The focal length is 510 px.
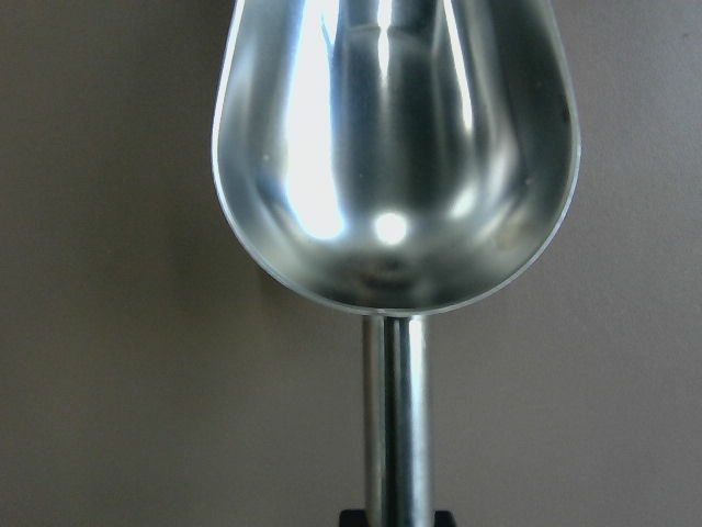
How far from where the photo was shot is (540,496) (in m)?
0.21

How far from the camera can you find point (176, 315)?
0.20 m

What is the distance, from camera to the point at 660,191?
0.20 metres

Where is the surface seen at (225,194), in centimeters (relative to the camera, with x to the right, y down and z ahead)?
(-3.2, -1.7, 12.8)

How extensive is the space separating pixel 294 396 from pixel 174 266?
0.07 m

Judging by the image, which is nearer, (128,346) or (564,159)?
(564,159)

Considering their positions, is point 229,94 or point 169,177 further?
point 169,177

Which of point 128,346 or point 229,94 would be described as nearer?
point 229,94

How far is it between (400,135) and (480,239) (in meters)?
0.04

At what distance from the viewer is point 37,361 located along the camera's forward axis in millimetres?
206

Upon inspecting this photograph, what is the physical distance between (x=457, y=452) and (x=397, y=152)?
135 mm

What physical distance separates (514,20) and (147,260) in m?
0.15

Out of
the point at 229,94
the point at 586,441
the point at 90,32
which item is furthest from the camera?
the point at 586,441

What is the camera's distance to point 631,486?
21.2 cm

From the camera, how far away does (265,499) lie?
21.4 centimetres

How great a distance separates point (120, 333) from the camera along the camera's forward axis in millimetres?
204

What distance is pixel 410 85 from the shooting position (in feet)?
0.45

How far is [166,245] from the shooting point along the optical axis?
0.20 meters

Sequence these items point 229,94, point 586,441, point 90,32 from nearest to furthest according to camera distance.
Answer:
point 229,94, point 90,32, point 586,441

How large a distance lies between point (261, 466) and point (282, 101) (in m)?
0.15

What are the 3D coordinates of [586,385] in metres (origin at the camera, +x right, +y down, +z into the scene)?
(0.095, 0.050, 0.206)

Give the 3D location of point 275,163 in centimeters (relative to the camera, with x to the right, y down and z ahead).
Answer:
(-2.0, -2.6, 13.3)

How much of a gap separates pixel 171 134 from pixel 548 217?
0.458 ft
